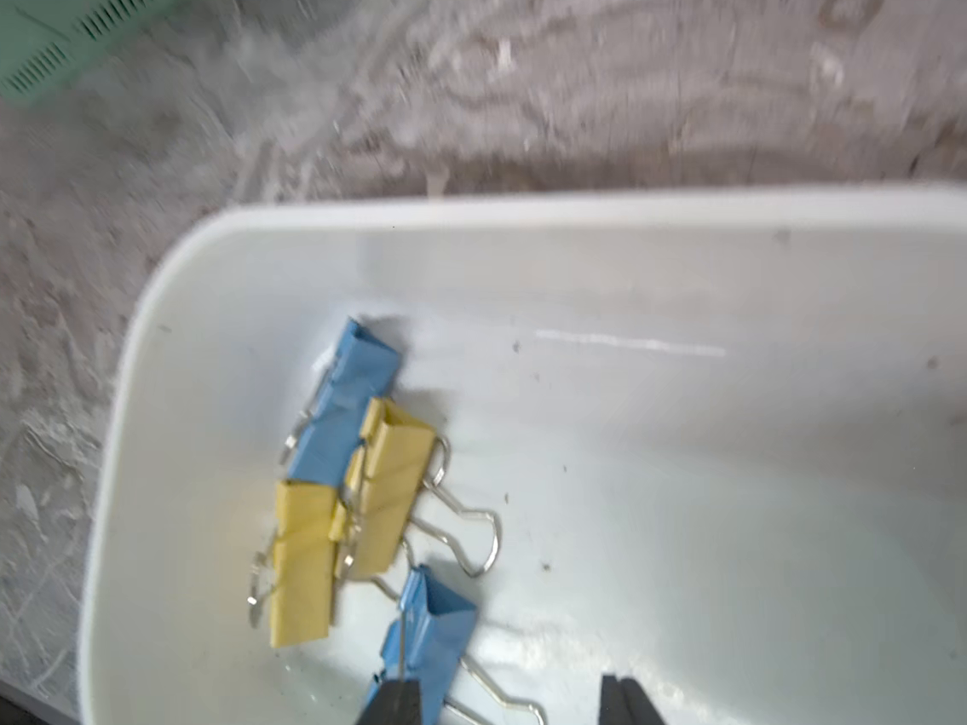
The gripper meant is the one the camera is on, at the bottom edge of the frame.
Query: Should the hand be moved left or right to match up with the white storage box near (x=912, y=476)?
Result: right
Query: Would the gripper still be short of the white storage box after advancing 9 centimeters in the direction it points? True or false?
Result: false
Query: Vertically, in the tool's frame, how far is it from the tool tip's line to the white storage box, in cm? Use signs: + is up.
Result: 1
